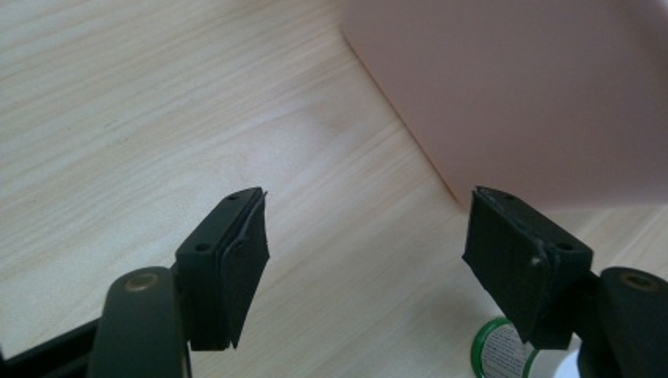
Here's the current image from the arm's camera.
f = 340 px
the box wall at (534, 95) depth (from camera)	10.7 cm
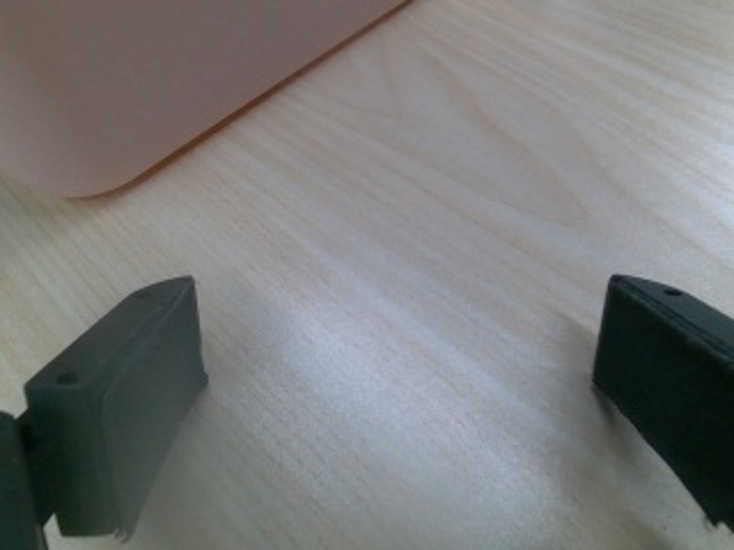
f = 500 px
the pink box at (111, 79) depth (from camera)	10.2 cm
